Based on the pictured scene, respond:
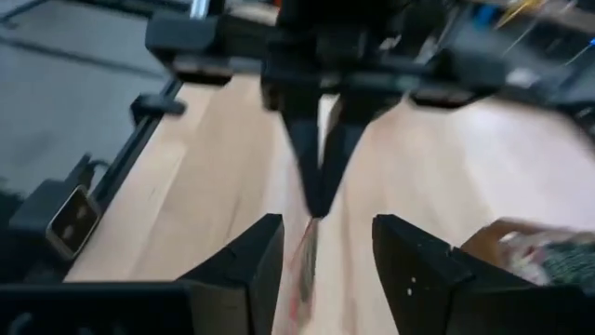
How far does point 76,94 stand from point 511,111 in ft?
6.092

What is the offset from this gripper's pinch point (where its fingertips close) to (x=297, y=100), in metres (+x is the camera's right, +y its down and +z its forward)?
(-0.011, -0.053, 0.041)

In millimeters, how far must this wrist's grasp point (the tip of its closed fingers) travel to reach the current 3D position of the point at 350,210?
231

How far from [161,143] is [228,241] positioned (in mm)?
146

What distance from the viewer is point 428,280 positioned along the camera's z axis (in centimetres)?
7.0

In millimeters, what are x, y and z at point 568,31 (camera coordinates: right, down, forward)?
(1740, -893, 1952)

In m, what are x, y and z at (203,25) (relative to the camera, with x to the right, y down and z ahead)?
(-0.045, -0.066, 0.140)

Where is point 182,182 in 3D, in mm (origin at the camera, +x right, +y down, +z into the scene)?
(-120, 14, 311)

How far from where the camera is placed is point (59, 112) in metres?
1.443

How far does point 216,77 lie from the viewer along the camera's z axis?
0.189 meters

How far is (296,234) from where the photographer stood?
298mm

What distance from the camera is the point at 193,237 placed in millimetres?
272

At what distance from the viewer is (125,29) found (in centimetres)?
210.1

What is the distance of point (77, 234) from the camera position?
0.231 m

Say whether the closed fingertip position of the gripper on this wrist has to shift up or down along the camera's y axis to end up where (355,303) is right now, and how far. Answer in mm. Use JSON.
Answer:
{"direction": "down", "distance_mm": 98}

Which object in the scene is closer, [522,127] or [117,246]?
[117,246]

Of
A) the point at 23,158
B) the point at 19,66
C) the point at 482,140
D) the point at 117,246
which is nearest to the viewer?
the point at 117,246

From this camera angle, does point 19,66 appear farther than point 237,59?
Yes

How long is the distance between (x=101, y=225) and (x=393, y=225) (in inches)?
10.43

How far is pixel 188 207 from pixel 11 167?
1354 millimetres

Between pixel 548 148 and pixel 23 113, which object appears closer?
pixel 548 148

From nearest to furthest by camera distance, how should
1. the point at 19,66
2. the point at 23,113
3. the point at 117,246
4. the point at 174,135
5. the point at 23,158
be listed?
the point at 117,246, the point at 174,135, the point at 23,158, the point at 23,113, the point at 19,66

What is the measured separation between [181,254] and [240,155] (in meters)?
0.134

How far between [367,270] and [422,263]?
0.759 ft

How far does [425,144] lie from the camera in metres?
0.453

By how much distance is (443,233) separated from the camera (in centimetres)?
34.1

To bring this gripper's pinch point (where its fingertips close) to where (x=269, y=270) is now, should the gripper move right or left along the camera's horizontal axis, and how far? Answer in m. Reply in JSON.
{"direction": "left", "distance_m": 0.018}
